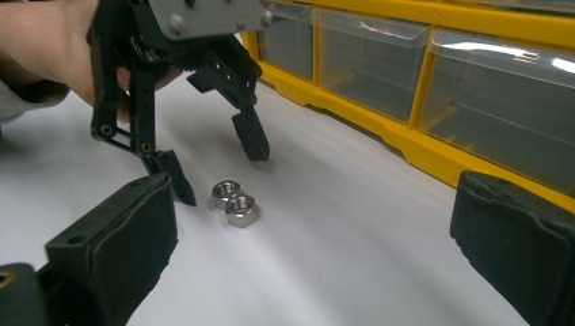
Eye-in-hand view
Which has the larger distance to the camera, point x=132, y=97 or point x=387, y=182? point x=387, y=182
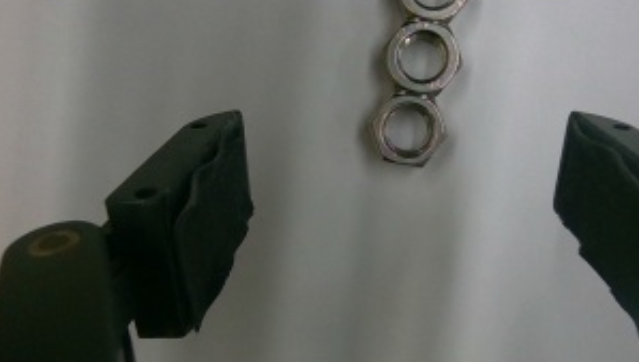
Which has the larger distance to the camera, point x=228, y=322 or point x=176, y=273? point x=228, y=322
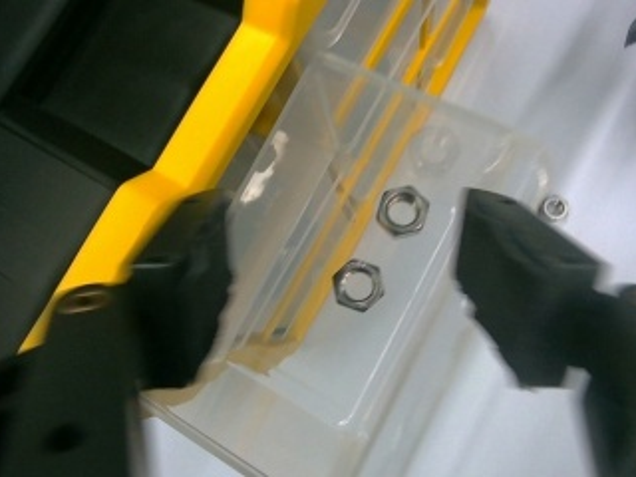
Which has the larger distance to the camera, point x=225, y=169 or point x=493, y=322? point x=225, y=169
